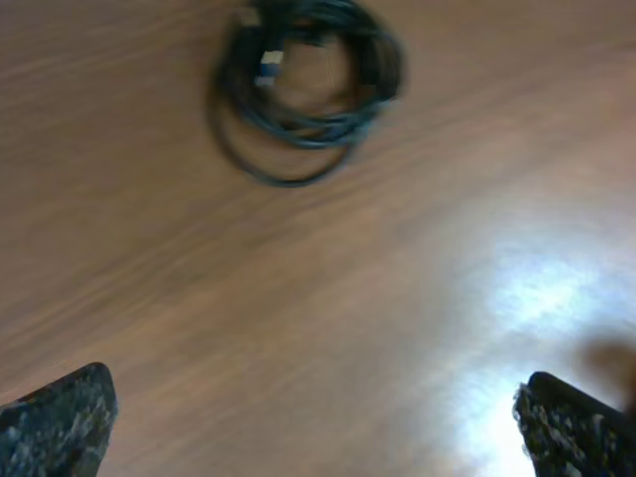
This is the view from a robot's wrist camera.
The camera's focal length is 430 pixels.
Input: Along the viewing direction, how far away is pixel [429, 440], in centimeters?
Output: about 35.4 cm
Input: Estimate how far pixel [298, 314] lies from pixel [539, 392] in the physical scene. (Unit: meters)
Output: about 0.257 m
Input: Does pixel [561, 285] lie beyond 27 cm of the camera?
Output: yes
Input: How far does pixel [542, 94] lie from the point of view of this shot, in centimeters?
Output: about 41.2 cm
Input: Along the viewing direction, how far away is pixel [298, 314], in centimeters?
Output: about 33.7 cm
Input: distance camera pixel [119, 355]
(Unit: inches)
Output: about 12.0 in
